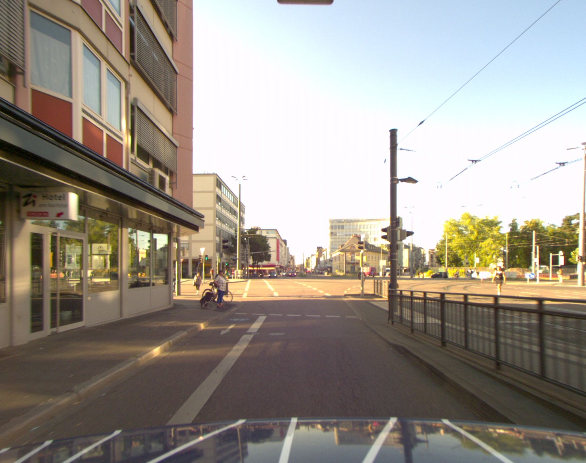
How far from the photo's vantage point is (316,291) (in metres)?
23.2

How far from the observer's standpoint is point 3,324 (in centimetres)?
509

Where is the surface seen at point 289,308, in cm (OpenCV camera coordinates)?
(-18, 346, 1277)

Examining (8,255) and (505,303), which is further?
(505,303)

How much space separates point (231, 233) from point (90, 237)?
5050cm

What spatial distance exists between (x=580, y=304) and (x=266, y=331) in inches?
701

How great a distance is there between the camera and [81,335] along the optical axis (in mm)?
6803

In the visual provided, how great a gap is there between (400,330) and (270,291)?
16.5 m

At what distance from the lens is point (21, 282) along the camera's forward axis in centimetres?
549

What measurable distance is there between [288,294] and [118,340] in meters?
13.8

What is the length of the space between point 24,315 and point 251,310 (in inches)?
314

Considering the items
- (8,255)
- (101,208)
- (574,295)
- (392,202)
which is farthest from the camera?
(574,295)

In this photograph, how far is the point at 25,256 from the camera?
5.71 meters

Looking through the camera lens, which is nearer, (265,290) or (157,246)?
(157,246)

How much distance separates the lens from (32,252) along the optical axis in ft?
19.1

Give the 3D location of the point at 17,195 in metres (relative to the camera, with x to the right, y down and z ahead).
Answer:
(-5.06, -0.63, 5.56)

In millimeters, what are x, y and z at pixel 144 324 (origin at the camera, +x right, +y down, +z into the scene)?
(-4467, 2794, 8529)

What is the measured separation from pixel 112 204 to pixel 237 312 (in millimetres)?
6775

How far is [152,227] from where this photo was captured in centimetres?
1000

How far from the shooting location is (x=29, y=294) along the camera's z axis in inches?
220

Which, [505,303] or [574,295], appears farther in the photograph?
[574,295]

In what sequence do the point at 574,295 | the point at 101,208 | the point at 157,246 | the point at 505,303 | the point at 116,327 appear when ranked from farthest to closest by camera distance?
the point at 574,295 → the point at 505,303 → the point at 157,246 → the point at 116,327 → the point at 101,208

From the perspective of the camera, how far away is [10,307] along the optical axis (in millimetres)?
5226
